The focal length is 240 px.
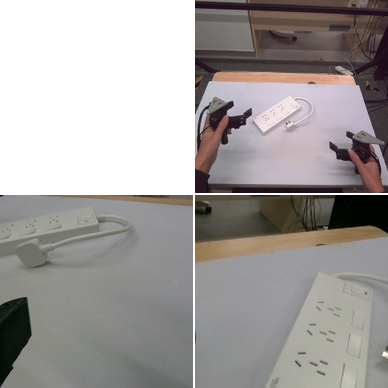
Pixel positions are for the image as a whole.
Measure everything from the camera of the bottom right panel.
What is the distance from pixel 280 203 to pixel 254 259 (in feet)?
4.734

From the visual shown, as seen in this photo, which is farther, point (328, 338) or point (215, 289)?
point (215, 289)

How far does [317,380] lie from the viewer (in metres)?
0.222

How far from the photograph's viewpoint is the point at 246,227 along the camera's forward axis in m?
1.788

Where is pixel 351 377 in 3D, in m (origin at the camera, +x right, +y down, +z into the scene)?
(0.057, 0.082, 0.232)

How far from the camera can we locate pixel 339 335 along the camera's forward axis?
0.893 feet

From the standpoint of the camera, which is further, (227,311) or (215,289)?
(215,289)

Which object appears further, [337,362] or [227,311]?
[227,311]

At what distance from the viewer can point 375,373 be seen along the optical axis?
0.272 metres

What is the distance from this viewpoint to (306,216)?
1.679 m

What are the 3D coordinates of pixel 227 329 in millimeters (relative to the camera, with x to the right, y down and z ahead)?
(-76, 45, 276)

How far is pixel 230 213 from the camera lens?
1.922 m

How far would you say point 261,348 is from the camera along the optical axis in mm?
266

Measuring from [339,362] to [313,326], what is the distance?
0.049m

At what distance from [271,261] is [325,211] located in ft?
4.750

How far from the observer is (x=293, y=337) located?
0.255 meters

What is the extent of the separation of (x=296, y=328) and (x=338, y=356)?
52mm
